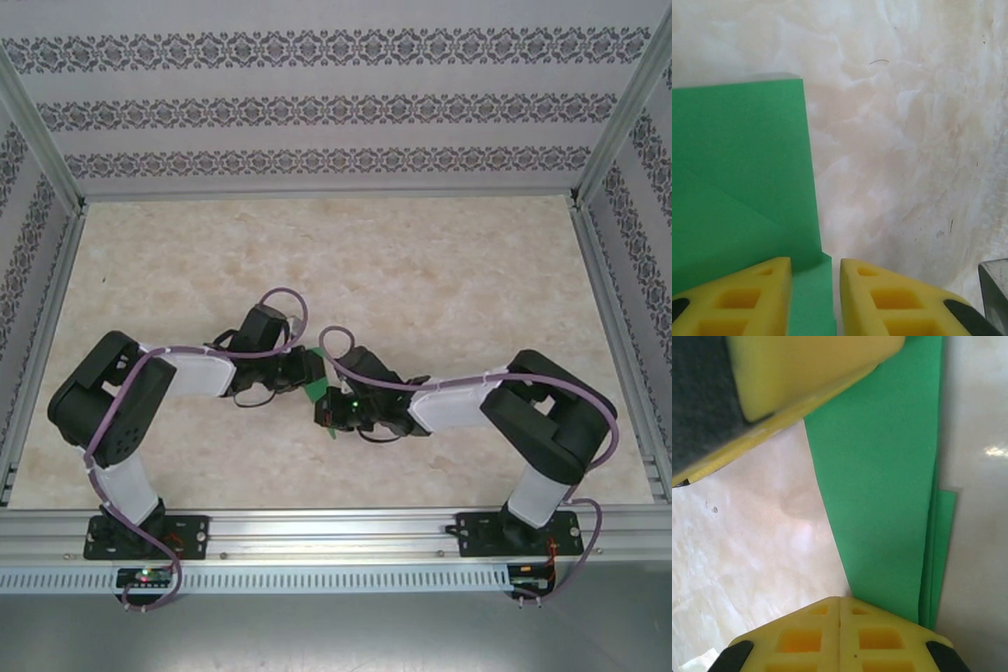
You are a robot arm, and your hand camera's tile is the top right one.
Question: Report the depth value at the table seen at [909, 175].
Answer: ~5.9 inches

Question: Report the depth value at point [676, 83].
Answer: ~2.4 inches

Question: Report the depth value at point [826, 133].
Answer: ~3.9 inches

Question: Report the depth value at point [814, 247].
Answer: ~4.0 inches

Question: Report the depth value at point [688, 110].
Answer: ~2.4 inches

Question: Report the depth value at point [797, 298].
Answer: ~3.8 inches

